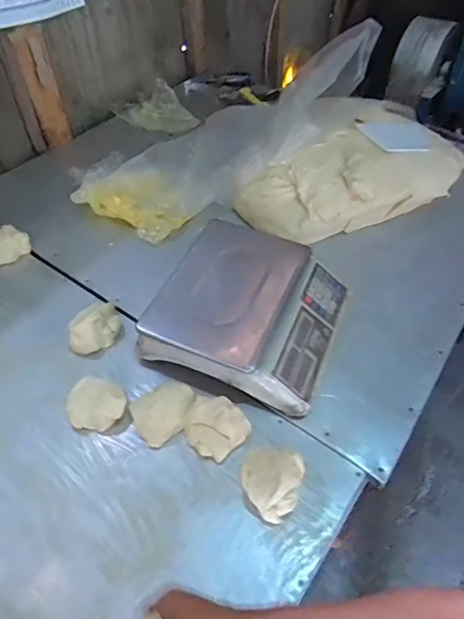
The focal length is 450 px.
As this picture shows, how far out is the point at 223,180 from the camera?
3.675 ft

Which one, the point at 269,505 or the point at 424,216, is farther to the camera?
the point at 424,216

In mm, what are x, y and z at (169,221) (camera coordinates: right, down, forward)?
(-151, -212, 1099)

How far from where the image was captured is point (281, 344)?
787mm

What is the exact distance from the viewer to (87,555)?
0.662 meters

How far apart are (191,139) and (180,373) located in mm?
646

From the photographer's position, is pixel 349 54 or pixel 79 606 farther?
pixel 349 54

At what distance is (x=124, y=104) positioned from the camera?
5.448ft

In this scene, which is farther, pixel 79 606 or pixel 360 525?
pixel 360 525

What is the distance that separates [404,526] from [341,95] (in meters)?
1.350

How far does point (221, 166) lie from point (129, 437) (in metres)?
0.685

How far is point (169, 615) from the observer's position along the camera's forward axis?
1.512 ft

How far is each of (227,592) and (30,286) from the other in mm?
705

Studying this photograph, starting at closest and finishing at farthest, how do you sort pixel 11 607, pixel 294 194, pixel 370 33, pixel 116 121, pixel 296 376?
1. pixel 11 607
2. pixel 296 376
3. pixel 294 194
4. pixel 370 33
5. pixel 116 121

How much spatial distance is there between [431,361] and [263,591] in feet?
1.694

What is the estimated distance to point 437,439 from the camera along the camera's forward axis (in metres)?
1.656

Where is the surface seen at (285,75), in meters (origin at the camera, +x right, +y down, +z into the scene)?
(0.295, -1.299, 2.524)

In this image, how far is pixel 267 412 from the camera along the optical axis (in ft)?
2.604

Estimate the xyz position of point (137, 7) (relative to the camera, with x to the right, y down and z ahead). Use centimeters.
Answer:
(-32.6, -103.6, 156.0)

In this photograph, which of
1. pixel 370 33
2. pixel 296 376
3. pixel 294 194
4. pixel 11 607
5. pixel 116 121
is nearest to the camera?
pixel 11 607

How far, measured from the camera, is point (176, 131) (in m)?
1.504

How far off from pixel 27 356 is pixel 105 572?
1.355 ft

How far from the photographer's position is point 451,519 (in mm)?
1487
